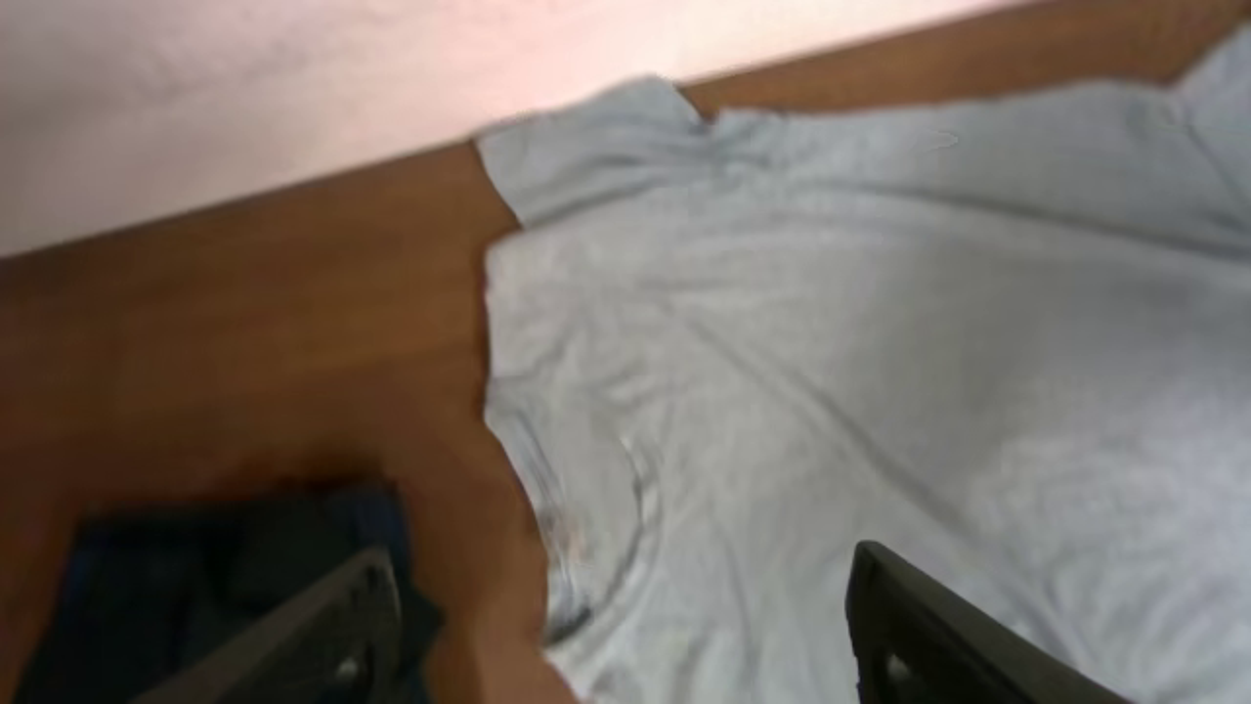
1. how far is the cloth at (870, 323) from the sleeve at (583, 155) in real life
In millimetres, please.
235 millimetres
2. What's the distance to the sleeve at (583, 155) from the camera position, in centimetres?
46.4 centimetres
